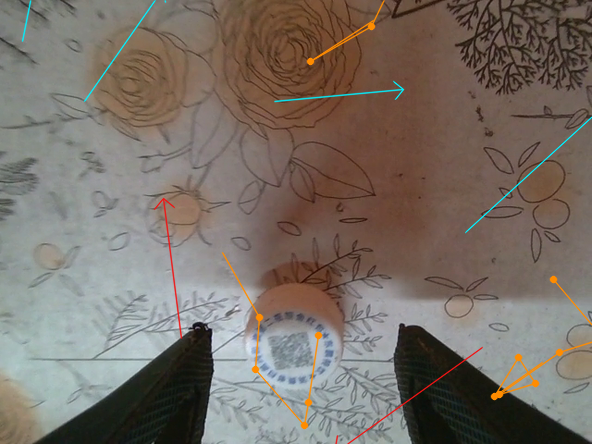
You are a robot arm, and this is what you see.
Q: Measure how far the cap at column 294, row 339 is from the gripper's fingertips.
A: 0.005 m
